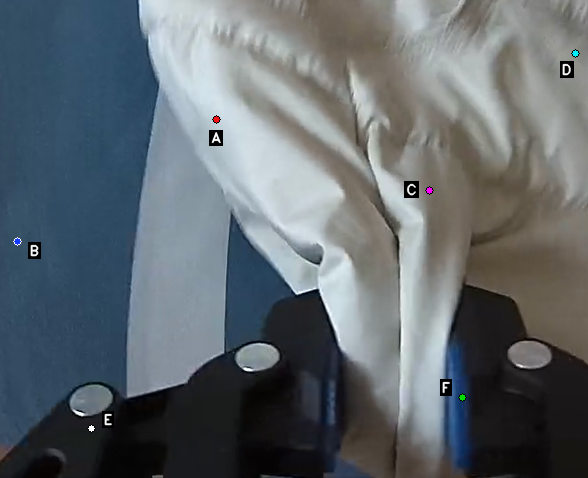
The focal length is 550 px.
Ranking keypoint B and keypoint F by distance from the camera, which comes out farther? Keypoint B is more distant.
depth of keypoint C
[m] Roughly 0.109 m from the viewpoint.
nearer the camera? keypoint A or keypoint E Going with keypoint E.
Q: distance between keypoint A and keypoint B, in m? Around 0.067 m, point to point.
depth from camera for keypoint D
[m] Approximately 0.209 m.
